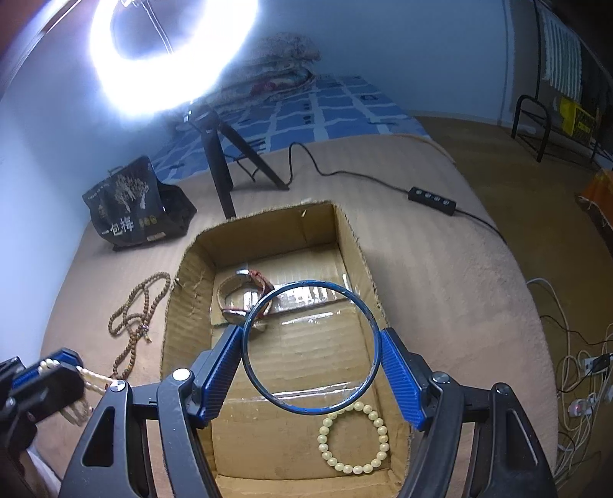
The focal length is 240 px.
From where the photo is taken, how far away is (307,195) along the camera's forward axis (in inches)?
13.92

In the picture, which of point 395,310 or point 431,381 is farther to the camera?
point 395,310

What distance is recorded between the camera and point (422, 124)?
3.878ft

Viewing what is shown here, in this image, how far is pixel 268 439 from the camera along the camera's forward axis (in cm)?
16.0

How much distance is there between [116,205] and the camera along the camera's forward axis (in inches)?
12.55

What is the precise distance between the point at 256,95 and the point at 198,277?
96.2 centimetres

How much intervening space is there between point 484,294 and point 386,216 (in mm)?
160

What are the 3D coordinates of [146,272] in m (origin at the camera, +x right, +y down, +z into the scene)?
(-0.273, 0.012, 0.328)

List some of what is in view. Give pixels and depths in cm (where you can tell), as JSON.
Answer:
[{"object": "thin blue bangle", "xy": [310, 284]}, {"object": "brown strap", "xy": [245, 293], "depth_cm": 25.3}, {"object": "cream bead bracelet", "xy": [354, 439]}]

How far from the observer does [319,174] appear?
384 millimetres

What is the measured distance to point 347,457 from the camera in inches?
5.55

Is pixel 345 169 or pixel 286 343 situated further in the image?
pixel 345 169

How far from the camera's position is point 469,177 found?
0.827 metres

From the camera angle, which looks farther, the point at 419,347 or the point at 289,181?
the point at 289,181

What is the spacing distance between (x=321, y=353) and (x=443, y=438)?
0.165m

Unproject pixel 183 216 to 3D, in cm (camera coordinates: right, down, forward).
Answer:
(-21.6, -8.6, 36.0)

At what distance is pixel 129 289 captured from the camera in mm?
313

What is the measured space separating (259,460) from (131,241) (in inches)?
16.85
